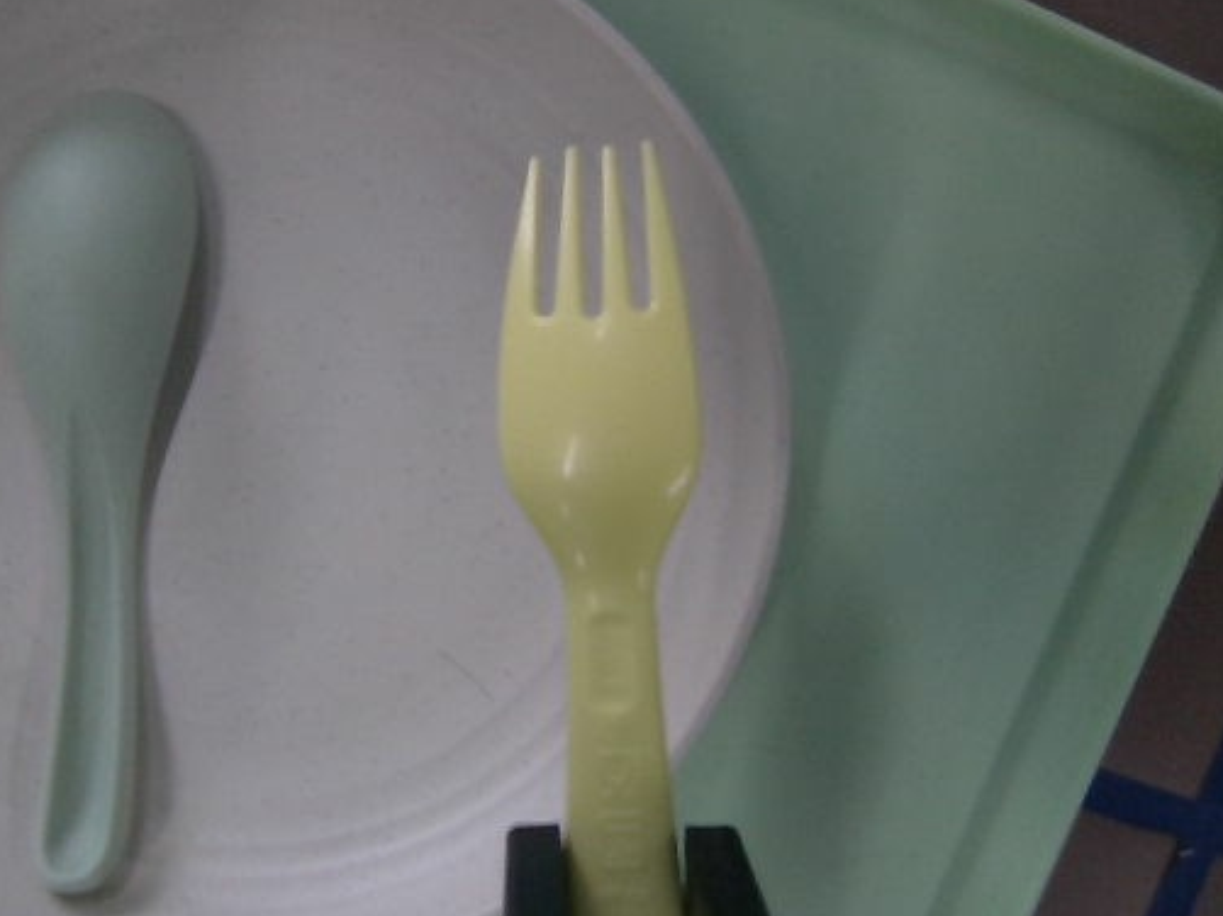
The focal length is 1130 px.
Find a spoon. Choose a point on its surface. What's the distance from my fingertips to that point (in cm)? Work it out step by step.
Where the fingertips would meet: pixel (622, 898), depth ≈ 16.0 cm
Spoon: pixel (103, 196), depth ≈ 20.5 cm
Ahead = object depth - fingertip depth = 20.5 - 16.0 = 4.5 cm
Right of the fingertips ≈ -9.1 cm
Down from the fingertips ≈ -11.1 cm
Distance = sqrt(ahead^2 + right^2 + down^2) = sqrt(4.5^2 + (-9.1)^2 + (-11.1)^2) = 15.0 cm
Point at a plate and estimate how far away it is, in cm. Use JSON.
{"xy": [369, 71], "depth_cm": 22.0}
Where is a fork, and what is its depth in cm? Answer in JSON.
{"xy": [600, 415], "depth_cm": 17.5}
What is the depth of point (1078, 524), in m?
0.245
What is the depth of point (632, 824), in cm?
15.1
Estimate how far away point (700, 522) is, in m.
0.222
